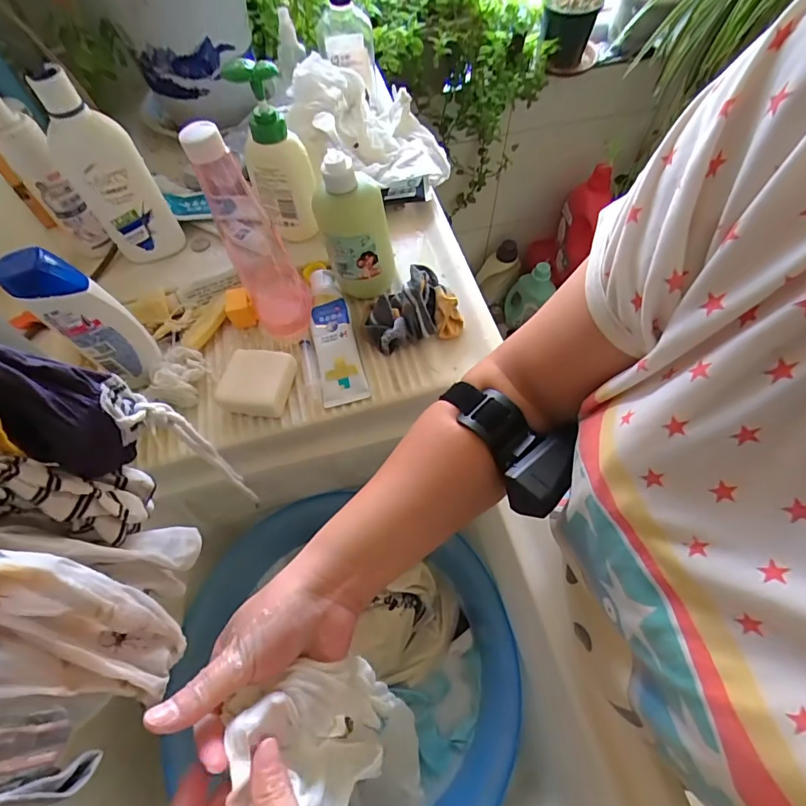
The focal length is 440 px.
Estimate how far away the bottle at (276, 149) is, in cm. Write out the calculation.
Opposite edges: (242, 57), (304, 242)
Actual span ~ 21.0 cm
Span in the image = sqrt((304 - 242)**2 + (242 - 57)**2) = 195 px
Depth = focal length * actual span / span in the image = 440 * 21.0 / 195 = 47.4 cm
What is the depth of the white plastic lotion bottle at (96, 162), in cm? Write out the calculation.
Opposite edges: (36, 76), (171, 256)
Actual span ~ 23.8 cm
Span in the image = sqrt((171 - 36)**2 + (256 - 76)**2) = 225 px
Depth = focal length * actual span / span in the image = 440 * 23.8 / 225 = 46.5 cm
